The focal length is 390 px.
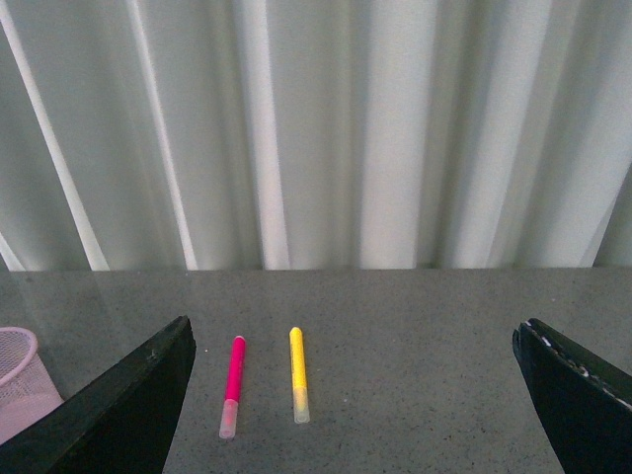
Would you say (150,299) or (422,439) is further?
(150,299)

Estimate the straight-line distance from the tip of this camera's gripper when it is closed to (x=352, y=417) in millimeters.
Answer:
348

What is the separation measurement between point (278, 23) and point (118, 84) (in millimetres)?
253

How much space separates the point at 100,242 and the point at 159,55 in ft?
1.042

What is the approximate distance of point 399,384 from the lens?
0.443 m

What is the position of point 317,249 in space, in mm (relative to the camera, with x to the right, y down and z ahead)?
(2, 13, 661)

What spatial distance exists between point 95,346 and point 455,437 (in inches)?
17.55

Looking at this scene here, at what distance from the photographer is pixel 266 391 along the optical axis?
17.24 inches

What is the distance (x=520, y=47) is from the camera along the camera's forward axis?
0.465 meters

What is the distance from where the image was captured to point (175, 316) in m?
0.556

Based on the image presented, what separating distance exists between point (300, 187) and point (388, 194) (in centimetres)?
13.2

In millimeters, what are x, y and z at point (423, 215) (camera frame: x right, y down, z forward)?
(171, -42, 630)

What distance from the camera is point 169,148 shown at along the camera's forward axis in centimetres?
54.1

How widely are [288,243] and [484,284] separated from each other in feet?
1.023

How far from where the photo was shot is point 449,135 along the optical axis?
22.81 inches

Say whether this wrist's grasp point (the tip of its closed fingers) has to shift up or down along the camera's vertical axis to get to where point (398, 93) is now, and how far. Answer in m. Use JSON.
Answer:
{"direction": "up", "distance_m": 0.216}

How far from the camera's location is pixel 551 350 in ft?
0.276

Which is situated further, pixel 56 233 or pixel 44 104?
pixel 56 233

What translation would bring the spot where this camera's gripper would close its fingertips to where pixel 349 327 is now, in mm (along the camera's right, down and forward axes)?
(36, 92, 426)

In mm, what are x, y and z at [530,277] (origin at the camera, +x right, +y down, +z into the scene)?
(341, 58, 622)

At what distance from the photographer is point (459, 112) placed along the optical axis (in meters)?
0.559

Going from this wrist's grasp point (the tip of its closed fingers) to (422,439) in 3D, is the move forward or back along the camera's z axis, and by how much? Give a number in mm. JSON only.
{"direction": "forward", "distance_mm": 283}

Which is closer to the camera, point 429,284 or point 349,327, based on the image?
point 349,327

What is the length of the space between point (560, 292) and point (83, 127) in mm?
733

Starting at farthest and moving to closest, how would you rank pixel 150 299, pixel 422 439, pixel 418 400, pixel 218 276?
pixel 218 276 > pixel 150 299 > pixel 418 400 > pixel 422 439

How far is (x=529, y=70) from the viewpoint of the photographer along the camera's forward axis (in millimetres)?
476

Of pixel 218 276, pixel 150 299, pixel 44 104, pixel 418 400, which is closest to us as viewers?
pixel 418 400
